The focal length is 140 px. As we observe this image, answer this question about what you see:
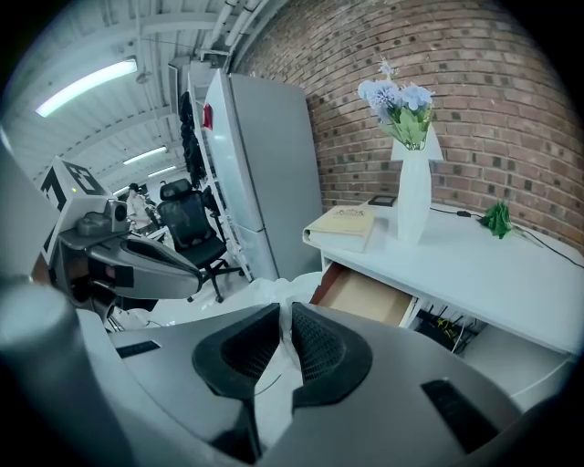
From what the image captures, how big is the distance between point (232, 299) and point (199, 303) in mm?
369

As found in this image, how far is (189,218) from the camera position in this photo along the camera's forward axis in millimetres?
1292

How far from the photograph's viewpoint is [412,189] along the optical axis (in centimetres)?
22.8

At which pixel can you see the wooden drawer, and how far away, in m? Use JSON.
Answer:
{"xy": [366, 293], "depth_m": 0.432}

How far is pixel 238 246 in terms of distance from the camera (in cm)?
121.2

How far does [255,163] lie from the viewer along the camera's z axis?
61.7cm

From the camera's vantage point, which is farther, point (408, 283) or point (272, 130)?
point (272, 130)

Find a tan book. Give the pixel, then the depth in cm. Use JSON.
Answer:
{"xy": [341, 226], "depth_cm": 33.8}

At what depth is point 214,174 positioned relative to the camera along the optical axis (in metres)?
0.950

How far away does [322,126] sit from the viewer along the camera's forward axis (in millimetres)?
777

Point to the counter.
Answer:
(494, 275)

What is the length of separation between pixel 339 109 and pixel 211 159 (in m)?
0.950

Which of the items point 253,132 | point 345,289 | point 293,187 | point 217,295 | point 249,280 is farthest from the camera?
point 249,280

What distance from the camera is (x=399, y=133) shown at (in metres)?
0.193

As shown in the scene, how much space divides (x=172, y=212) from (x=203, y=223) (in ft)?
1.169

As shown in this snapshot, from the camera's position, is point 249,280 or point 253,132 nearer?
point 253,132

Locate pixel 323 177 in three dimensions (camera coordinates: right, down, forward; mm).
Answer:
(242, -418, 961)

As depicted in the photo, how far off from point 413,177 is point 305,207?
2.294 ft

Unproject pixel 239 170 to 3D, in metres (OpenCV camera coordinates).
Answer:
(-0.235, -0.295, 0.581)

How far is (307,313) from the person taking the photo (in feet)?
0.301
